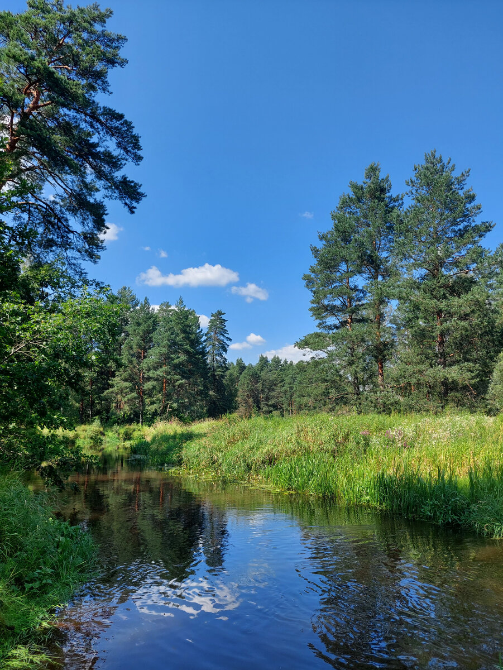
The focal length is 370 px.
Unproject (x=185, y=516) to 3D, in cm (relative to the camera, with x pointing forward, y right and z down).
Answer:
(907, -160, 442)

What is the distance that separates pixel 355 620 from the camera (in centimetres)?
411

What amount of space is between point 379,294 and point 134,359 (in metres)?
30.8

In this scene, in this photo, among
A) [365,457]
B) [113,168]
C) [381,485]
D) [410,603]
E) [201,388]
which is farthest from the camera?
[201,388]

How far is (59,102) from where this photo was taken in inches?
450

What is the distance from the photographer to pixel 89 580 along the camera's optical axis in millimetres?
5219

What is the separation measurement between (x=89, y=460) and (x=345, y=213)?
28014mm

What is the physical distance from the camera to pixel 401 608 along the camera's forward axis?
4.26 metres

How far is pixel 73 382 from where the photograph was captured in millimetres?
8328

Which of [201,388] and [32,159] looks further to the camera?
[201,388]

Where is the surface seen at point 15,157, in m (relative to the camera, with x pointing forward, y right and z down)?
(11.18, -7.07, -5.31)

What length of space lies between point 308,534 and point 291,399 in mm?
68122

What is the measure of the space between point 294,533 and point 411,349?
21.6 meters

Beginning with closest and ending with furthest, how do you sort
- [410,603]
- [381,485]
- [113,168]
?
1. [410,603]
2. [381,485]
3. [113,168]

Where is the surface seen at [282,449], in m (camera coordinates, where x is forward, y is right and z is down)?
(13.77, 1.13, 4.21)

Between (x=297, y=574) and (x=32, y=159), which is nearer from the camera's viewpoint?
(x=297, y=574)

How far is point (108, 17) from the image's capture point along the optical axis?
12922mm

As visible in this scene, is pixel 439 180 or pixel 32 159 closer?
pixel 32 159

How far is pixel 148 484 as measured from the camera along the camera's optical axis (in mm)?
14273

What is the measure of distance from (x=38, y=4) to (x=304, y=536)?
56.1ft

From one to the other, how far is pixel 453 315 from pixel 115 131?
2112 cm

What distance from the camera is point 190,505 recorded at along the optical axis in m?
10.4

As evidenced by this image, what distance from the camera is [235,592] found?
4.96 metres
